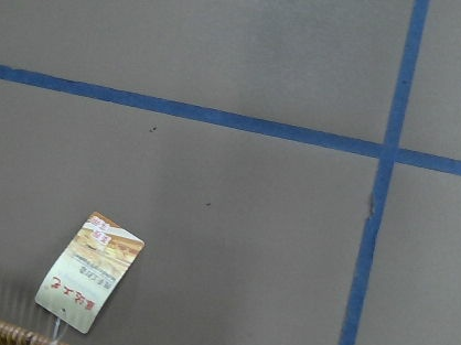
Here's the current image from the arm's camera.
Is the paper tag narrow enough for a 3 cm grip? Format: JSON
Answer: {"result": false}
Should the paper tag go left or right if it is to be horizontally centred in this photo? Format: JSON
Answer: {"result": "right"}
